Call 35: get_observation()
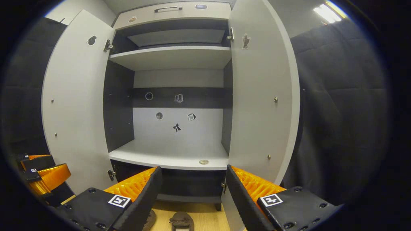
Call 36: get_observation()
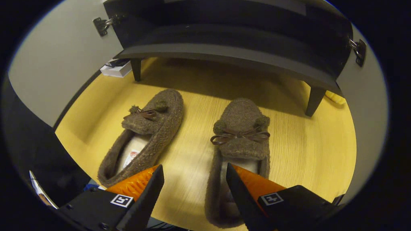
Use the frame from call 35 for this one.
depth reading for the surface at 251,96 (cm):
25.9
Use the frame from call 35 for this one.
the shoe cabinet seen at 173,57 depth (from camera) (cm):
45.3
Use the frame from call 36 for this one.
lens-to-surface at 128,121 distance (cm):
16.4
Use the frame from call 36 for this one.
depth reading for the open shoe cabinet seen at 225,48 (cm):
18.0
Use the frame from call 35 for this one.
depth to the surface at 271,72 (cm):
17.3
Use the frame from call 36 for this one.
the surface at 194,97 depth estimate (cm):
26.9
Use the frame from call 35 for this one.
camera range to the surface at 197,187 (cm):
50.4
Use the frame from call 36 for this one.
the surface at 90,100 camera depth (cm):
28.7
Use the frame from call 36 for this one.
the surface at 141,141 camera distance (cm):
18.1
